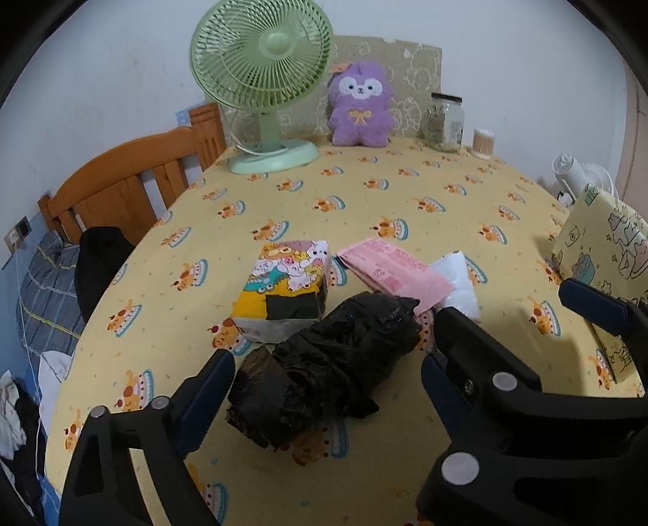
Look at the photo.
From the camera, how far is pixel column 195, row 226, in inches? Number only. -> 10.3
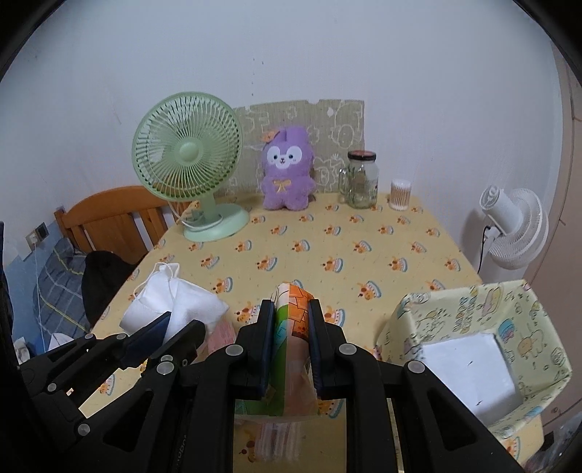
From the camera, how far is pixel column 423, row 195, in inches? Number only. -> 24.7
